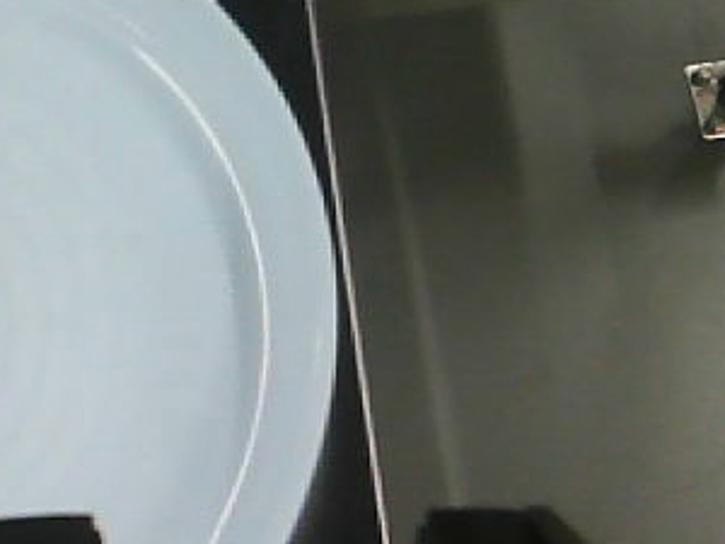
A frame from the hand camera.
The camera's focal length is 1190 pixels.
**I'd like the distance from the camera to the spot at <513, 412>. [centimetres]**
Seen from the camera, the spot at <513, 412> lies at a depth of 102.4 centimetres.

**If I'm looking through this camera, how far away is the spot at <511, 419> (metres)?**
The distance between the lens and the spot at <511, 419> is 1.022 metres.

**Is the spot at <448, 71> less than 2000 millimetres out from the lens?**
yes

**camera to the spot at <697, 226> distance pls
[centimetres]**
In this image, the depth of the spot at <697, 226> is roughly 108.5 centimetres.

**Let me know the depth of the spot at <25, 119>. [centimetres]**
The depth of the spot at <25, 119> is 24.0 centimetres.

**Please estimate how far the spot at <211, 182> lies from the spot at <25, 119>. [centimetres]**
A straight line from the spot at <211, 182> to the spot at <25, 119> would be 4.1 centimetres long.

